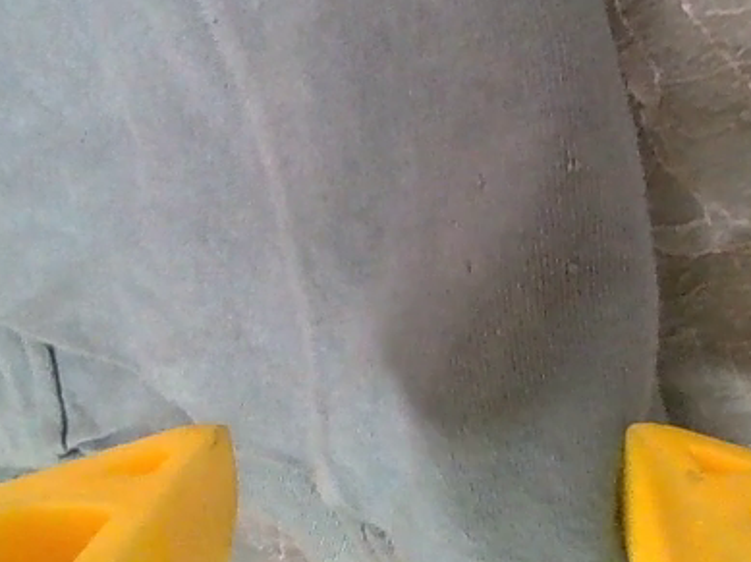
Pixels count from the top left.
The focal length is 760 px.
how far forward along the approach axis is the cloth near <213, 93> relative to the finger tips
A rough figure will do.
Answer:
About 5 centimeters, forward only.
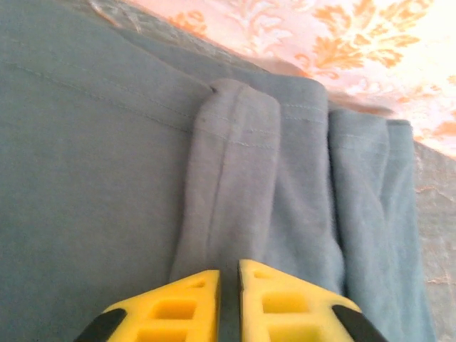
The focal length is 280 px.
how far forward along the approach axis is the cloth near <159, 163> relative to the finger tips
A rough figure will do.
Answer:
About 3 centimeters, forward only.
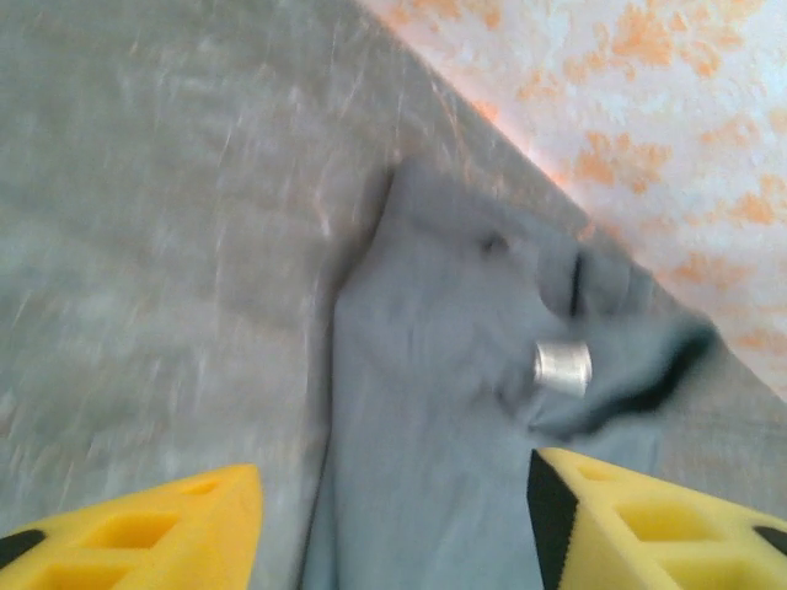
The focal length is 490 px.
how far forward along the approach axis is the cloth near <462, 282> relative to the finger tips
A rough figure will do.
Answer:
About 16 centimeters, forward only.
